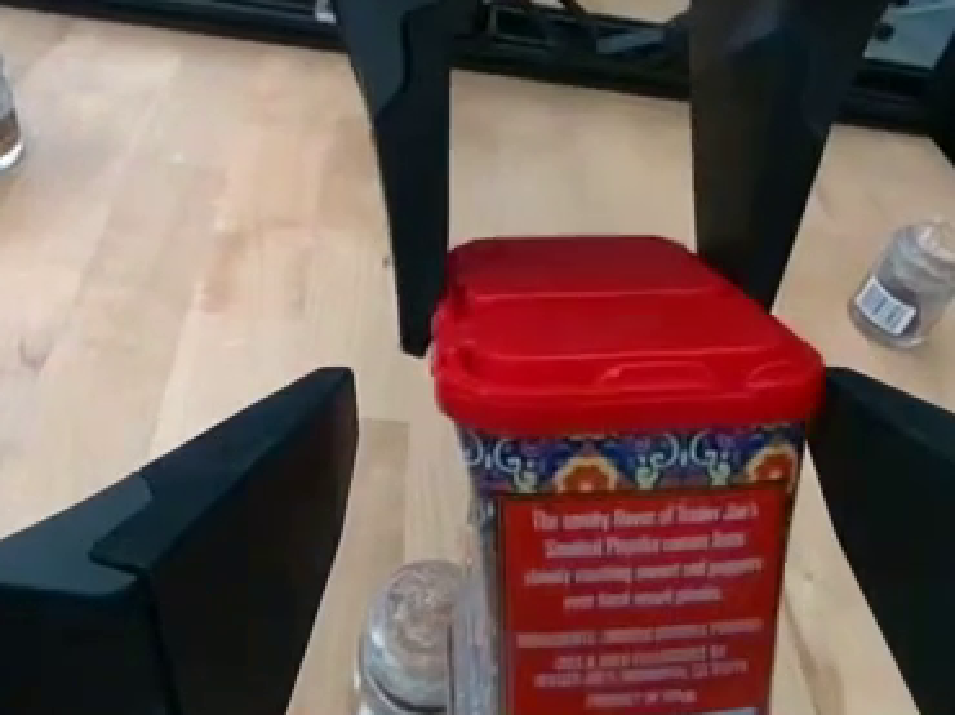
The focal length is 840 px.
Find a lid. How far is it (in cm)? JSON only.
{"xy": [602, 339], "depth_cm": 10.1}
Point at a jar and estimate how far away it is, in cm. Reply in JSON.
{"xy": [917, 277], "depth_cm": 40.3}
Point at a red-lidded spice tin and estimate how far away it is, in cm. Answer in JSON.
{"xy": [631, 391], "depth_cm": 9.3}
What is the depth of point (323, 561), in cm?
9.4
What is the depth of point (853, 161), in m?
0.556
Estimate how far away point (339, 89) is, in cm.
50.0
